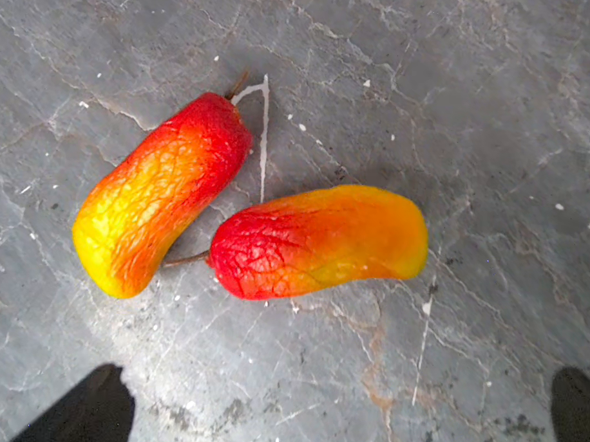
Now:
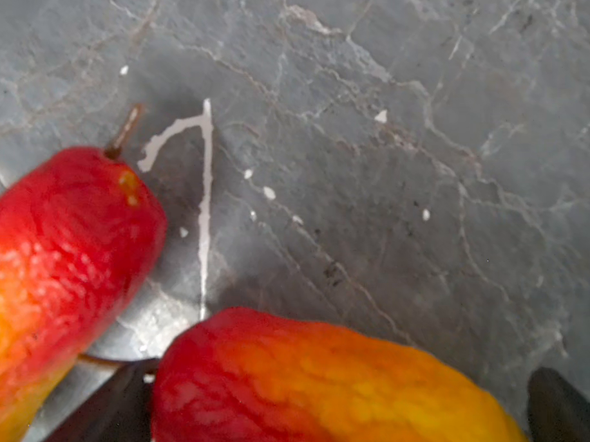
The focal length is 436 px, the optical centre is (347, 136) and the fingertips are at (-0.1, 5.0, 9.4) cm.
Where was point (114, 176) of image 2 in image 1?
[226, 105]
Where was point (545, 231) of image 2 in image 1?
[459, 145]
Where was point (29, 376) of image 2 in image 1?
[182, 211]
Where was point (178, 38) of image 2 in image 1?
[249, 40]
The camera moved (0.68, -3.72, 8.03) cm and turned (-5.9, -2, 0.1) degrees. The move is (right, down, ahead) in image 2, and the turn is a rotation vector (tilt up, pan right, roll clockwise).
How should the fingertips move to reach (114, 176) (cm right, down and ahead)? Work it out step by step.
In image 1: (226, 105)
Lens distortion: small
Corrected for the turn = (226, 105) rotated by (5.9, 2, -0.1) degrees = (241, 60)
Parallax in x = 241 - 114 = 127 px
Pixels from centre = 241 - 347 = -106 px
Depth = (focal length * move right - pixels from centre * move ahead) / parallax = (436 * 0.68 - (-106) * 8.03) / 127 = (296.48 - (-851.18)) / 127 = 1147.66 / 127 = 9.0 cm
Right of the camera = (x - centre x) * depth / focal length = (114 - 347) * 9.0 / 436 = -4.8 cm
Down from the camera = (y - centre y) * depth / focal length = (176 - 136) * 9.0 / 436 = 0.8 cm
From the fingertips = (right, down, depth) - fingertips = (-4.8, 0.8, 9.0) - (-0.1, 5.0, 9.4) = (-4.7, -4.2, -0.4) cm
Would the fingertips close on that exact spot? no
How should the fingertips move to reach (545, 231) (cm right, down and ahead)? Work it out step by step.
In image 1: (459, 145)
Lens distortion: small
Corrected for the turn = (459, 145) rotated by (5.9, 2, -0.1) degrees = (476, 100)
Parallax in y = 100 - 231 = -131 px
Pixels from centre = 100 - 136 = -36 px
Depth = (focal length * move down - pixels from centre * move ahead) / parallax = (436 * (-3.72) - (-36) * 8.03) / (-131) = (-1621.92 - (-289.08)) / (-131) = -1332.84 / (-131) = 10.2 cm
Right of the camera = (x - centre x) * depth / focal length = (545 - 347) * 10.2 / 436 = 4.6 cm
Down from the camera = (y - centre y) * depth / focal length = (231 - 136) * 10.2 / 436 = 2.2 cm
From the fingertips = (right, down, depth) - fingertips = (4.6, 2.2, 10.2) - (-0.1, 5.0, 9.4) = (4.7, -2.8, 0.8) cm
Would the fingertips close on that exact spot? no
